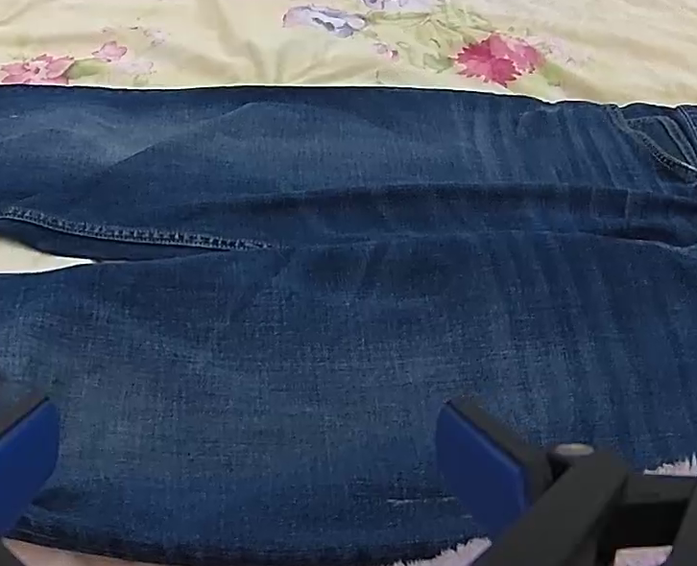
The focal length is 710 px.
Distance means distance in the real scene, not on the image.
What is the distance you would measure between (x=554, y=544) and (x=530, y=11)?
738 mm

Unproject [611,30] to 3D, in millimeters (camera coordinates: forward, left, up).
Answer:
(690, -283, 258)

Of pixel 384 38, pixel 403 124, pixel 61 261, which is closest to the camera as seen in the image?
pixel 61 261

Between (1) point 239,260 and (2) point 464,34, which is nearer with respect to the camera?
(1) point 239,260

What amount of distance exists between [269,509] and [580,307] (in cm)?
20.6

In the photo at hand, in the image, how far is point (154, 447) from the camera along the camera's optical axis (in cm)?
33.8

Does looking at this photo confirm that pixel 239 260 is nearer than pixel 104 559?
No

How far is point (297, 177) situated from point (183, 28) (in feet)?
0.877

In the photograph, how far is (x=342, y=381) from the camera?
371 millimetres

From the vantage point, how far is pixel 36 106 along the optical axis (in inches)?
21.35

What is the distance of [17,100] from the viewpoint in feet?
1.807

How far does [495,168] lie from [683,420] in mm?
232

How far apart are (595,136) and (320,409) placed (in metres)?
0.342

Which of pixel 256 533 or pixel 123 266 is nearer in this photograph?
pixel 256 533

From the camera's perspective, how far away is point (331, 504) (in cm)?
32.1

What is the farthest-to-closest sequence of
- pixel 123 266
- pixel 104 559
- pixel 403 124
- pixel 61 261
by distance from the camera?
pixel 403 124 > pixel 61 261 > pixel 123 266 > pixel 104 559

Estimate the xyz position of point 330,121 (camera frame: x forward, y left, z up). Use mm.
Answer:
(553, 13, 126)

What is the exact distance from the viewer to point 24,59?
60.6 centimetres

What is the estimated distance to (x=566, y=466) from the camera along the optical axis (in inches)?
3.71

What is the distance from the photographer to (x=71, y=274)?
0.369m

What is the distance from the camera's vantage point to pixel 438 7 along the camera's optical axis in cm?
69.1

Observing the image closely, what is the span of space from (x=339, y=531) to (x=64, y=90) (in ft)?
1.452

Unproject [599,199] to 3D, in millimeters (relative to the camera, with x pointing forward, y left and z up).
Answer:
(480, -176, 56)
